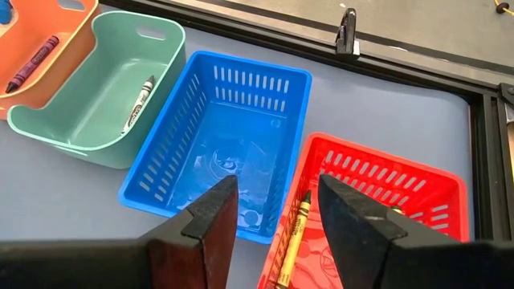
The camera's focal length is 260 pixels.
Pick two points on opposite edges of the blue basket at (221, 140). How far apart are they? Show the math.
Actual size ~ 11.3 cm
Edges: (155, 121), (296, 160)
Apparent size = sqrt((296 - 155)**2 + (160 - 121)**2) = 146 px
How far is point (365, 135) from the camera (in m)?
0.269
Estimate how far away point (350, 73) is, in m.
0.309
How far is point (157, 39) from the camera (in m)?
0.280
